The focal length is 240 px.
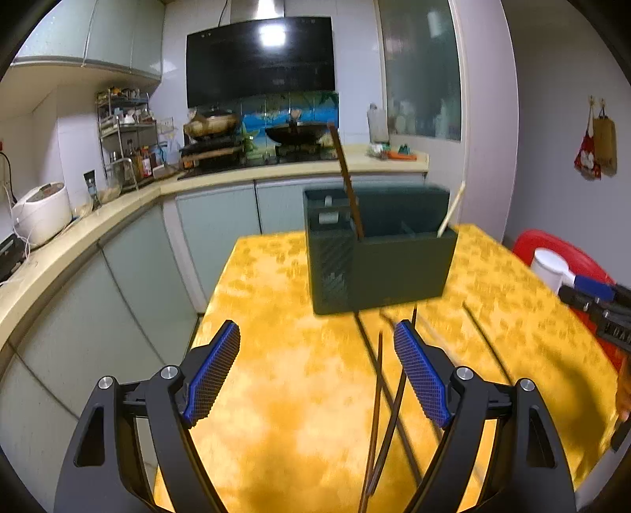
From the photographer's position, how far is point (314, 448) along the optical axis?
178 millimetres

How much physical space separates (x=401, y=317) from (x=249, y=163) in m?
0.969

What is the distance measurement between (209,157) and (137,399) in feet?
3.786

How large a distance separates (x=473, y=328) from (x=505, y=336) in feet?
0.193

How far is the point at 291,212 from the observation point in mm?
1009

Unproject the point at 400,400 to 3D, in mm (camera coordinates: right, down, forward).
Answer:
(90, 145, 213)

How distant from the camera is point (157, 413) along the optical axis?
0.052 meters

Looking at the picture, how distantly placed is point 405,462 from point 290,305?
269 mm

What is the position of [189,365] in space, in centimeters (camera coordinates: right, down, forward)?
(-4.7, 3.9, 7.7)

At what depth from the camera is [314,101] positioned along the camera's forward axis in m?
1.235

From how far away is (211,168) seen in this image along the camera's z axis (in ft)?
3.365

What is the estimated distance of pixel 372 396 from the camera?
0.225m

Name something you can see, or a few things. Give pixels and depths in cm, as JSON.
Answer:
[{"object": "yellow tablecloth", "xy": [300, 395], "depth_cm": 23.3}, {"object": "pale chopstick", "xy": [452, 209], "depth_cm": 31.9}, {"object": "countertop", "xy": [109, 214], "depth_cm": 59.3}, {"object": "dark green utensil holder", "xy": [379, 261], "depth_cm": 29.8}, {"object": "dark chopstick", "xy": [347, 186], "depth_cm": 22.9}]

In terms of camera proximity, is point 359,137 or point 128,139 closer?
point 128,139

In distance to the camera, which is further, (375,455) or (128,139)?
(128,139)

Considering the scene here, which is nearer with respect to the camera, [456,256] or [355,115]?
[456,256]

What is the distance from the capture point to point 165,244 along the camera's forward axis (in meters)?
0.956

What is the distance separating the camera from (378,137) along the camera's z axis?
4.219 ft
